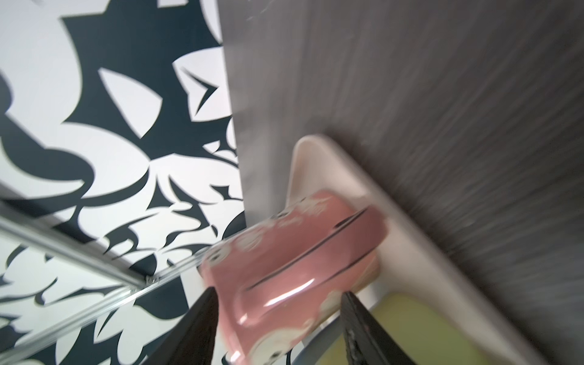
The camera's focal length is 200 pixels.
remaining stroke from fingertips to the pink mug at (280, 271): 2 cm.
